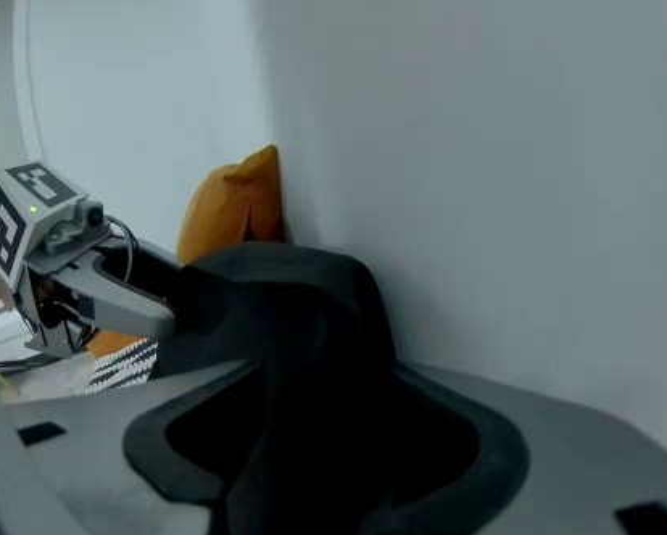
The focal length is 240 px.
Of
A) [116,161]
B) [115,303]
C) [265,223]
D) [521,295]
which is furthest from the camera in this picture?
[116,161]

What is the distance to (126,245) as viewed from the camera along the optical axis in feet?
0.617

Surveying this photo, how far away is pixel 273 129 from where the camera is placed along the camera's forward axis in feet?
0.697

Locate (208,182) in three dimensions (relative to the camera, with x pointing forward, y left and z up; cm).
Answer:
(24.4, 14.2, 9.3)

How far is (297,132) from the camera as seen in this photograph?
0.164 m

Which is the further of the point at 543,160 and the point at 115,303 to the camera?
the point at 115,303

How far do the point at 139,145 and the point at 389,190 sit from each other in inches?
48.58

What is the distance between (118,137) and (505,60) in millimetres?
1343

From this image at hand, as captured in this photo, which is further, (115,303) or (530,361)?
(115,303)

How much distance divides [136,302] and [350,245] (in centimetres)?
14.8

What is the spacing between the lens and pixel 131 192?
887mm

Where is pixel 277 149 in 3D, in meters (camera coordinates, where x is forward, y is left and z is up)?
(0.220, 0.056, 0.117)

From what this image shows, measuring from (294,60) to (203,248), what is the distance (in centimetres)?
20.4

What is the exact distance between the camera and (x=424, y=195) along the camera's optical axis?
0.272 feet

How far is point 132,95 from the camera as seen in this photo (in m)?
0.707

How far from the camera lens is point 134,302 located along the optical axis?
0.136 m

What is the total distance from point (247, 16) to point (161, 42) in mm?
1043

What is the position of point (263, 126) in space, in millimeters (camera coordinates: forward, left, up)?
(234, 78, 154)

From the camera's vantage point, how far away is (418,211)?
3.51 inches

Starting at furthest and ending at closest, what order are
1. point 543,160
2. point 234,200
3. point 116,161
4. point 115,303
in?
point 116,161
point 234,200
point 115,303
point 543,160

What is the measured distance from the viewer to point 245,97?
0.247 metres

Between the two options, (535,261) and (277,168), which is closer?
(535,261)

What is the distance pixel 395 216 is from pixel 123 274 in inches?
9.48
